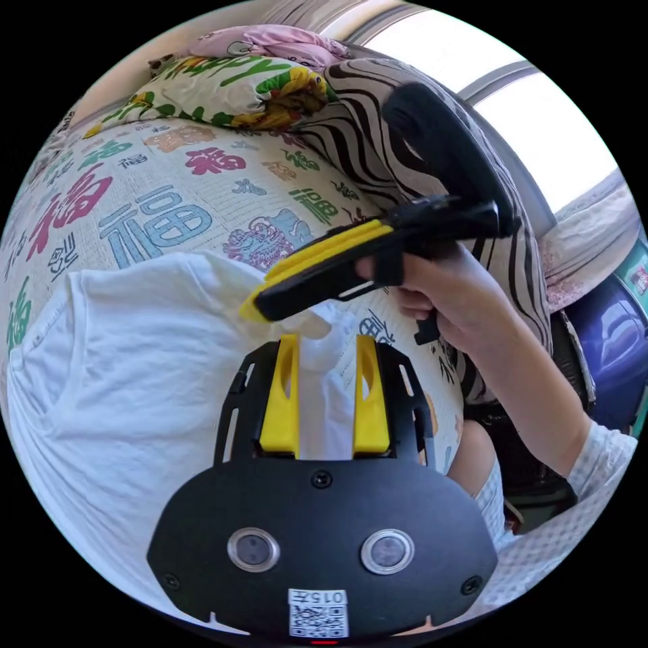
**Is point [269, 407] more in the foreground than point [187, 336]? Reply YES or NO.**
YES

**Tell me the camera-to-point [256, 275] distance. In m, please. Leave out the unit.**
0.215

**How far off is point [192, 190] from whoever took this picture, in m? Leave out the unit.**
0.208

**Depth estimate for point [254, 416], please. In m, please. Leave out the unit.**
0.069

